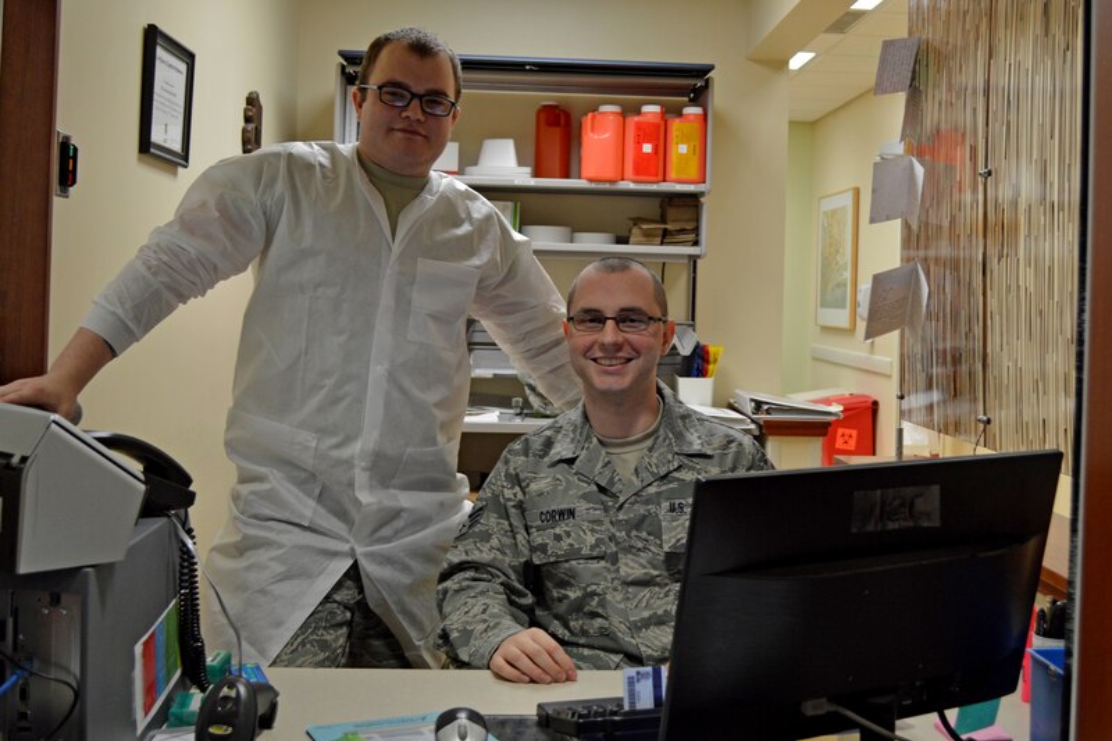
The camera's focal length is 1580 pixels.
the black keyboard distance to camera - 6.3 feet
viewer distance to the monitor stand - 5.7 feet
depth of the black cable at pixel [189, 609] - 6.7 feet
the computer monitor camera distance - 5.5 feet
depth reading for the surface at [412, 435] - 9.2 feet
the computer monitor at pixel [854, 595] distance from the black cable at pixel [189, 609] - 2.9 feet
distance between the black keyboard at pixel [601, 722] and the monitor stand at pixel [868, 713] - 1.1 feet
